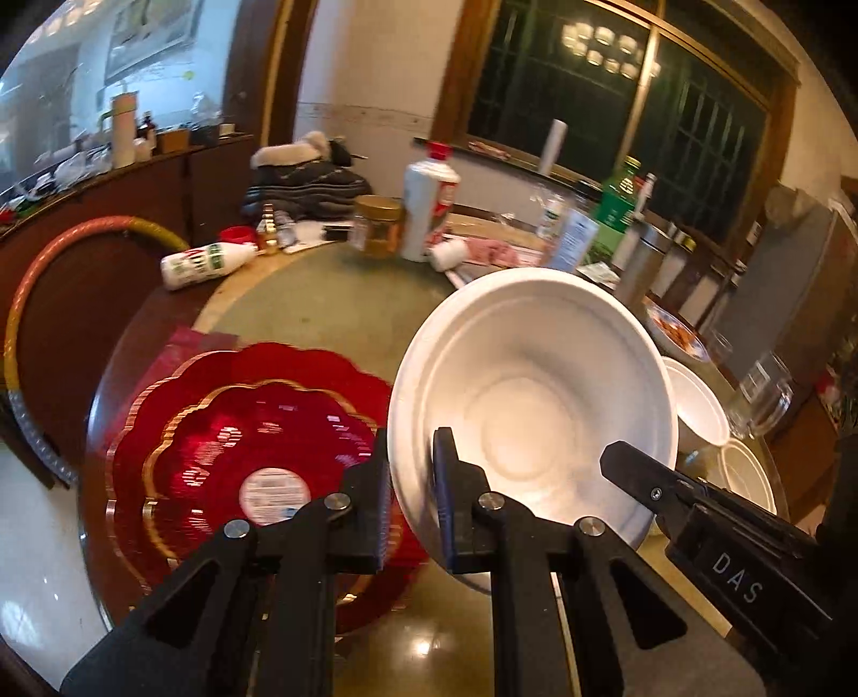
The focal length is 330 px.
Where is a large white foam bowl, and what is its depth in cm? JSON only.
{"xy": [531, 397], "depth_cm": 15.7}
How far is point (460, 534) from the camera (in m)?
0.070
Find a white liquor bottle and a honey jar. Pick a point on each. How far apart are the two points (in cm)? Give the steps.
White liquor bottle: pixel (429, 209), depth ≈ 44.5 cm
Honey jar: pixel (378, 225), depth ≈ 44.4 cm
Offset across the image ≈ 7.7 cm
Depth offset = 44.5 - 44.4 = 0.1 cm
Straight-line distance = √(offset across the image² + depth offset²) = √(7.7² + 0.1²) = 7.7 cm
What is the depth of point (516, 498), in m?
0.138
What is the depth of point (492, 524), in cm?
7.1
